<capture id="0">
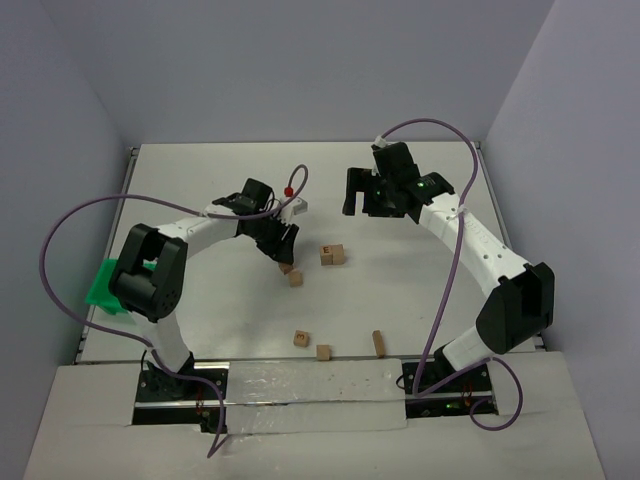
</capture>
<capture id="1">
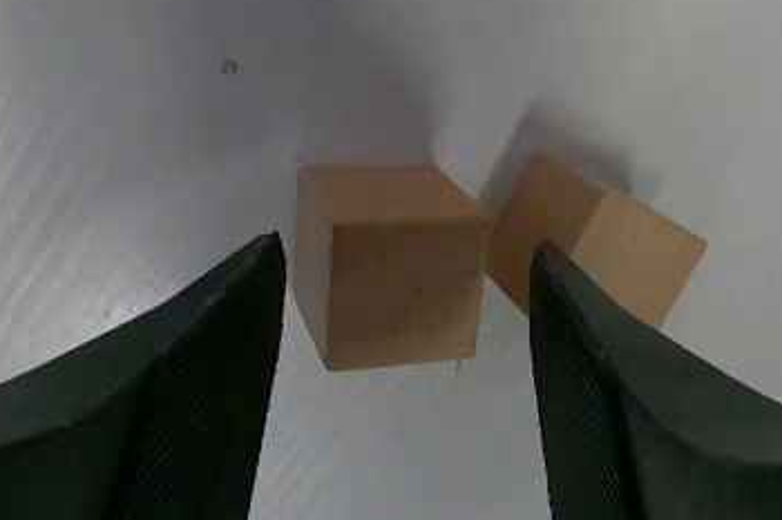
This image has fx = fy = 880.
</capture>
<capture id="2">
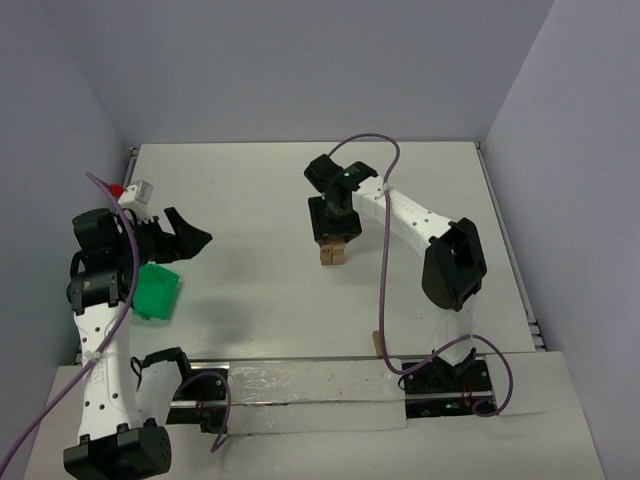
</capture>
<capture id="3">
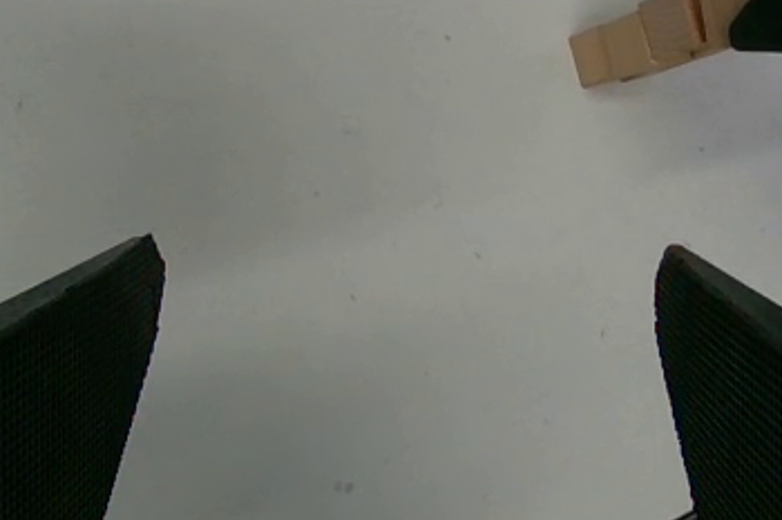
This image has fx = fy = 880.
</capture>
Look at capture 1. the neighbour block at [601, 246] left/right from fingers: right by 1.5 inches
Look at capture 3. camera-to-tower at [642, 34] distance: 17.6 inches
